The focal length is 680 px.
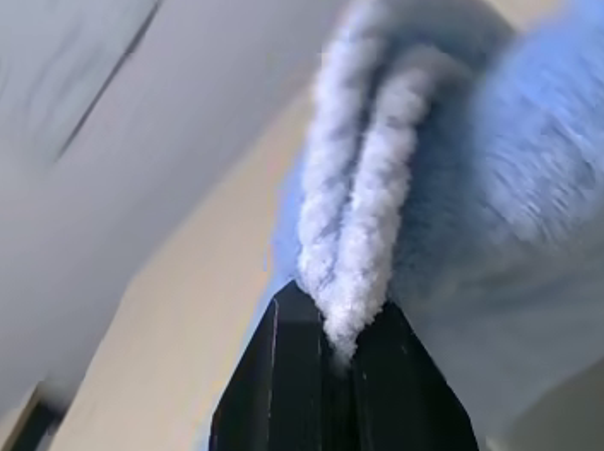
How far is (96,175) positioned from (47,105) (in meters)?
0.16

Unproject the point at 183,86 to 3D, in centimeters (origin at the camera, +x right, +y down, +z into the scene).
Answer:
(-20.6, -24.2, 117.0)

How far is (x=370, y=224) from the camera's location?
11.7 cm

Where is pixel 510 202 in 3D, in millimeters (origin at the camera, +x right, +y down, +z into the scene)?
(39, -4, 128)

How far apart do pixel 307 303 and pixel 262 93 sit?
1.08 meters

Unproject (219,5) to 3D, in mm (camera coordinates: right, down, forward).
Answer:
(-133, -351, 1083)

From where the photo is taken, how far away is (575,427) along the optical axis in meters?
0.25

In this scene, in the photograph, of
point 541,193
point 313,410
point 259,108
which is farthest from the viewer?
point 259,108

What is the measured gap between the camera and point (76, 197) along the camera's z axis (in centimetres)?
132.8

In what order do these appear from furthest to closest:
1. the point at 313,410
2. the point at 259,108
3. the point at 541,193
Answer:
the point at 259,108
the point at 541,193
the point at 313,410

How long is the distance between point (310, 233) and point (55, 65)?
1.17 m

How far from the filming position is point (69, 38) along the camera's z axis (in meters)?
1.14

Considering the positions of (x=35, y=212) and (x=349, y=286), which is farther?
(x=35, y=212)

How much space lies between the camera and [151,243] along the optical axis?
1.38 meters

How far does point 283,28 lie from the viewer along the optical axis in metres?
1.10

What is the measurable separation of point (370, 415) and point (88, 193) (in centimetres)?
130.9

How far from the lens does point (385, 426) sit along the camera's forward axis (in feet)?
0.28

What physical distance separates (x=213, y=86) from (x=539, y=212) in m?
1.08

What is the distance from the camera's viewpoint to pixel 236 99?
117.7 centimetres

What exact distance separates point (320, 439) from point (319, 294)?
0.114ft

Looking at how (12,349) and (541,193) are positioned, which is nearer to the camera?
(541,193)

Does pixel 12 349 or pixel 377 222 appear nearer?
pixel 377 222

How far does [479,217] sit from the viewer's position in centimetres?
13.0
